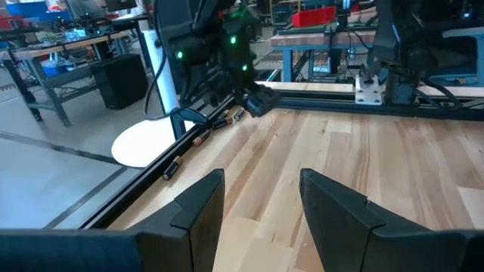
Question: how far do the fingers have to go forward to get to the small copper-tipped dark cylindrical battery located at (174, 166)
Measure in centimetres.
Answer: Roughly 26.2 centimetres

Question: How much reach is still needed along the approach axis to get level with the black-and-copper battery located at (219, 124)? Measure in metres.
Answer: Roughly 0.402 metres

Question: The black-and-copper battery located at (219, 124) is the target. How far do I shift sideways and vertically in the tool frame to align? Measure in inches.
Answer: 2.5 inches to the left and 3.7 inches down

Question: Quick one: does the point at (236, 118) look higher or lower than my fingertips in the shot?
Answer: Higher

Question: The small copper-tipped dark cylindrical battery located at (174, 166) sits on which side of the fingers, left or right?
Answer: Left

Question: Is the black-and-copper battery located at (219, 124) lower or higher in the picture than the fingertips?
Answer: Higher

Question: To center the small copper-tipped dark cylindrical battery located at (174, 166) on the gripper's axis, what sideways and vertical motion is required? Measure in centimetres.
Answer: 12.4 centimetres to the left and 12.4 centimetres down

